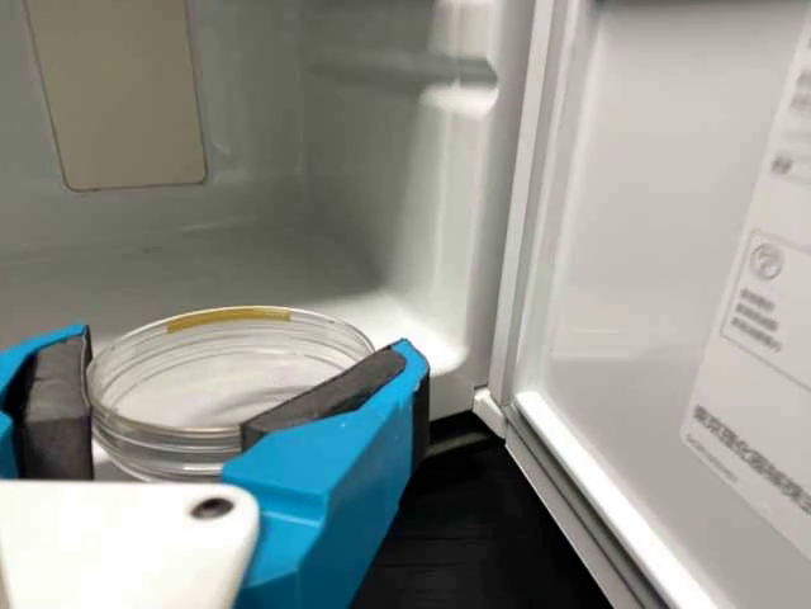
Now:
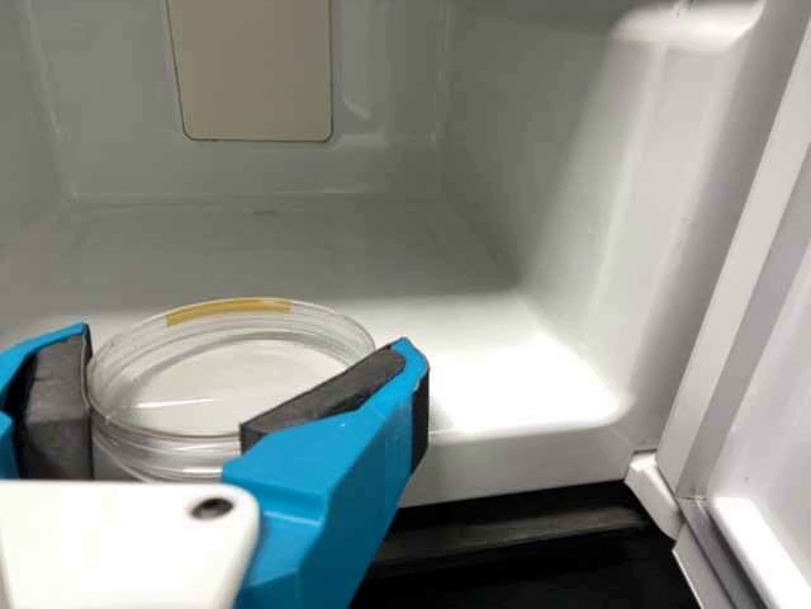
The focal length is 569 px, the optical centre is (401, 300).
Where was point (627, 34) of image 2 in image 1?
[429, 102]
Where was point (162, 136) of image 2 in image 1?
[45, 190]
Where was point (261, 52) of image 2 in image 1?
[134, 109]
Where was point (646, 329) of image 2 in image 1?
[468, 301]
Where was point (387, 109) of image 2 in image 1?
[253, 150]
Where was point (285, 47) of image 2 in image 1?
[156, 104]
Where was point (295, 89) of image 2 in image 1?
[169, 139]
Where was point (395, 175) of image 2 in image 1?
[268, 205]
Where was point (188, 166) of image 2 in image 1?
[72, 215]
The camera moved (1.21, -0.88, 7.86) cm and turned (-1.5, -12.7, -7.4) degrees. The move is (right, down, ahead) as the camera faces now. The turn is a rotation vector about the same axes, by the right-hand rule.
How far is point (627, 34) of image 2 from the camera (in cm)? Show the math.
Same point in image 1: (429, 102)
Lens distortion: small
Without the rotation = (429, 102) rotated by (1.5, 12.7, 7.4) degrees = (588, 90)
Shift in y = 90 - 34 = 56 px
Pixels from centre = 90 - 300 = -210 px
Depth = (focal length * move down - pixels from centre * move ahead) / shift = (569 * (-0.88) - (-210) * 7.86) / 56 = (-500.72 - (-1650.6)) / 56 = 1149.88 / 56 = 20.5 cm
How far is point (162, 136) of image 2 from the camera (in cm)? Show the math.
Same point in image 1: (45, 190)
Lens distortion: small
Without the rotation = (45, 190) rotated by (1.5, 12.7, 7.4) degrees = (215, 153)
Shift in x = 215 - 162 = 53 px
Pixels from centre = 215 - 401 = -186 px
Depth = (focal length * move right - pixels from centre * move ahead) / shift = (569 * 1.21 - (-186) * 7.86) / 53 = (688.49 - (-1461.96)) / 53 = 2150.45 / 53 = 40.6 cm
